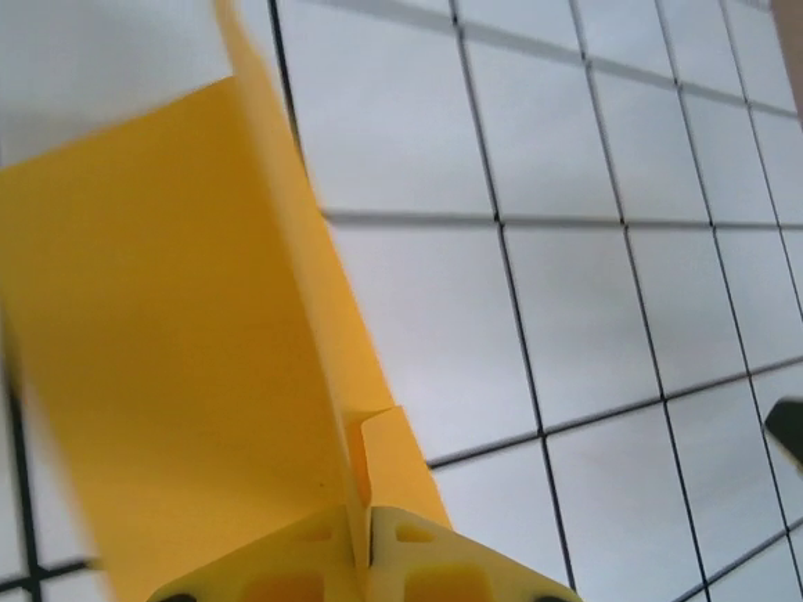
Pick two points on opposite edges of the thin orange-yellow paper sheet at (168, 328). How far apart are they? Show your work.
Physical size ≈ 10.8 cm
Edge pixels: (32, 383), (338, 261)
Size in pixels = √((338 - 32)² + (383 - 261)²) = 329 px
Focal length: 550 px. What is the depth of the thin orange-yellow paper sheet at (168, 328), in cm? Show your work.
Distance from the camera = focal length · physical size / size in pixels = 550 · 10.8 / 329 = 18.1 cm
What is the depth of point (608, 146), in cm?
31.5
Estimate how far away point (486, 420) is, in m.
0.232
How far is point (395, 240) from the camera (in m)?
0.223
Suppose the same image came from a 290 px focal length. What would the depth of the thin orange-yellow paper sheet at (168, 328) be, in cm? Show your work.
Distance from the camera = focal length · physical size / size in pixels = 290 · 10.8 / 329 = 9.5 cm
